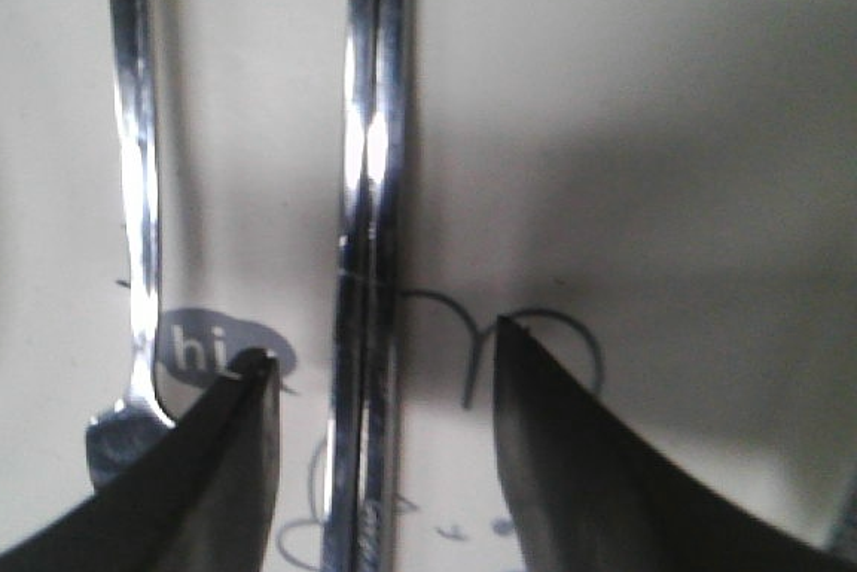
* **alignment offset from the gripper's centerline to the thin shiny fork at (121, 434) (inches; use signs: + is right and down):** -2.0, 0.8
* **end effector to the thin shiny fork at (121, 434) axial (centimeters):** 1.8
